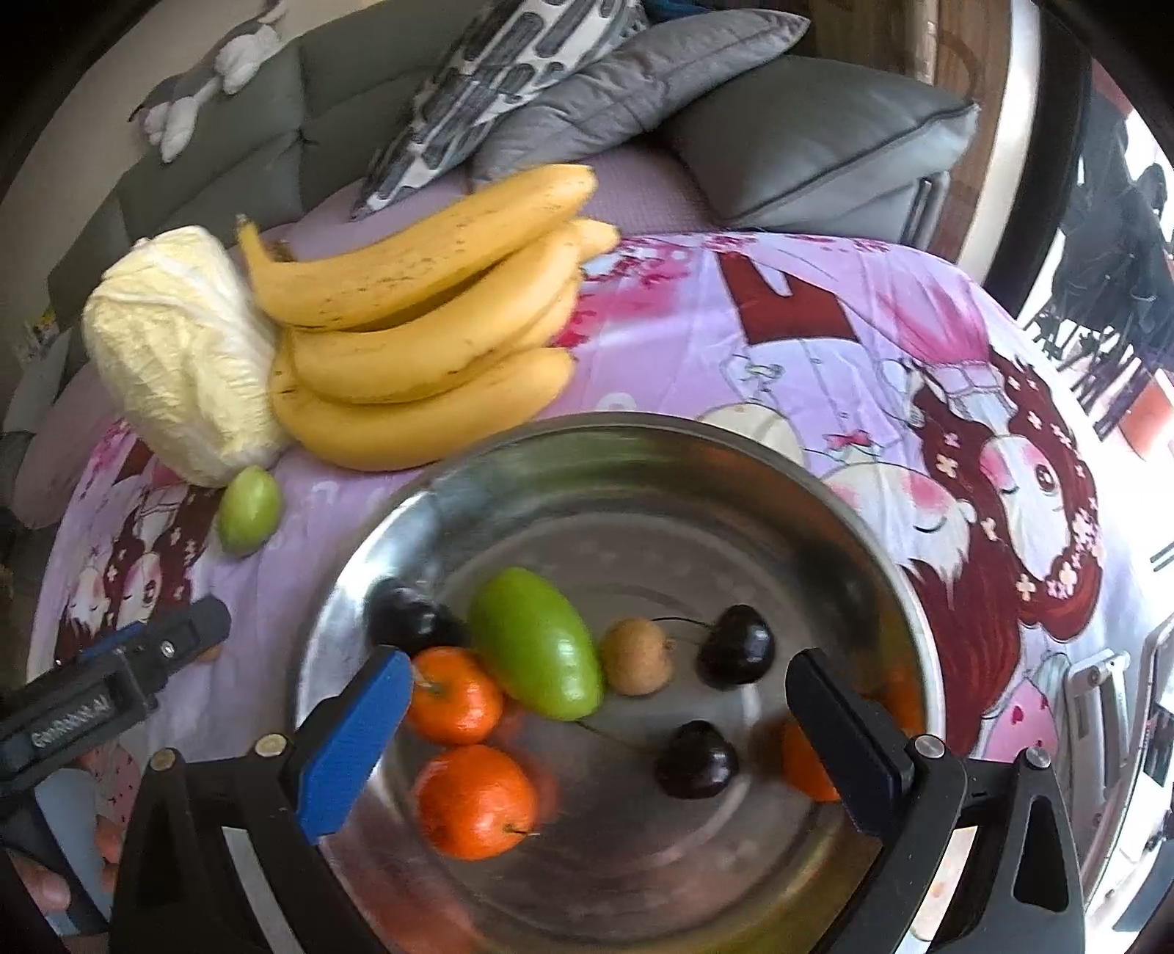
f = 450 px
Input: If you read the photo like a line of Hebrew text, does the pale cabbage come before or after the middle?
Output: after
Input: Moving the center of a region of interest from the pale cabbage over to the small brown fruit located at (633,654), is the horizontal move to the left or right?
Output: right
